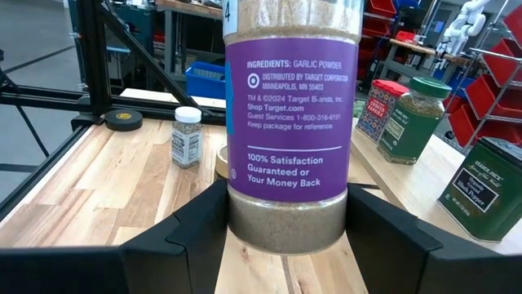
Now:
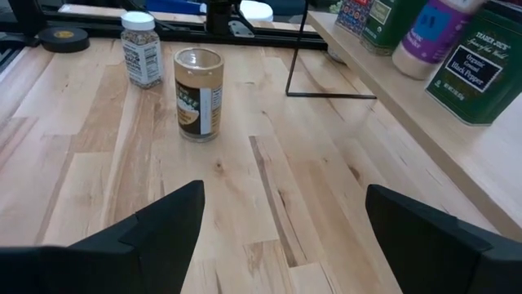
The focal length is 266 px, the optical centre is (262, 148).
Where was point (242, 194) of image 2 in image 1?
[264, 282]
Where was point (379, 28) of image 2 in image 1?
[395, 142]
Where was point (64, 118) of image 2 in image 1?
[114, 192]
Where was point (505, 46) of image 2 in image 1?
[498, 177]
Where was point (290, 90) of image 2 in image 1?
hidden
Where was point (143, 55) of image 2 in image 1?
[187, 141]
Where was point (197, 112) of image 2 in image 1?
hidden
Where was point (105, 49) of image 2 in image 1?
[154, 129]
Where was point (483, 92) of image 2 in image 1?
[485, 212]
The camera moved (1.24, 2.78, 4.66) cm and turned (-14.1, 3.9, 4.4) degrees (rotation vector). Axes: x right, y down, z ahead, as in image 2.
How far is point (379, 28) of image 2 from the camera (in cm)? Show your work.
In image 1: (395, 142)
Lens distortion: small
Without the rotation = (395, 142) rotated by (14.1, -3.9, -4.4) degrees = (375, 66)
Shift in y = 66 - 28 = 38 px
Pixels from centre = 66 - 148 = -82 px
Depth = (focal length * move down - pixels from centre * move ahead) / shift = (266 * 2.78 - (-82) * 4.66) / 38 = (739.48 - (-382.12)) / 38 = 1121.6 / 38 = 29.5 cm
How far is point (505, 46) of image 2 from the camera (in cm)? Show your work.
In image 1: (498, 177)
Lens distortion: small
Without the rotation = (498, 177) rotated by (14.1, -3.9, -4.4) degrees = (469, 95)
Shift in y = 95 - 46 = 49 px
Pixels from centre = 95 - 148 = -53 px
Depth = (focal length * move down - pixels from centre * move ahead) / shift = (266 * 2.78 - (-53) * 4.66) / 49 = (739.48 - (-246.98)) / 49 = 986.46 / 49 = 20.1 cm
